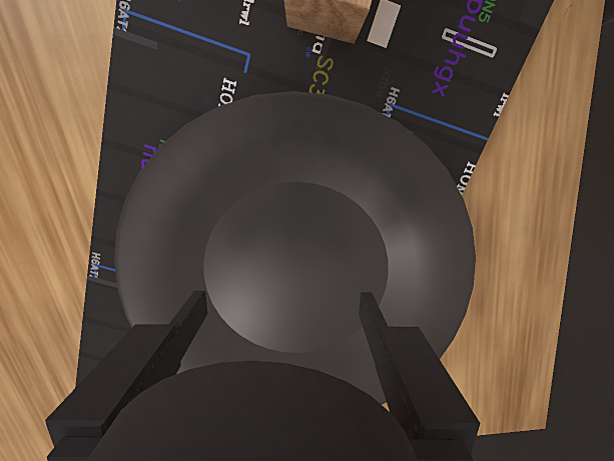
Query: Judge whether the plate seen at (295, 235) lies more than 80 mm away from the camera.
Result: Yes.
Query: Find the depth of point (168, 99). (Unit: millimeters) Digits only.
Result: 166
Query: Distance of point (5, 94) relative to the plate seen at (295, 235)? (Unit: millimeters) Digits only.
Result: 199
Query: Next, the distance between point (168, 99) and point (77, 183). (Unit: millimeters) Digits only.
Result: 86
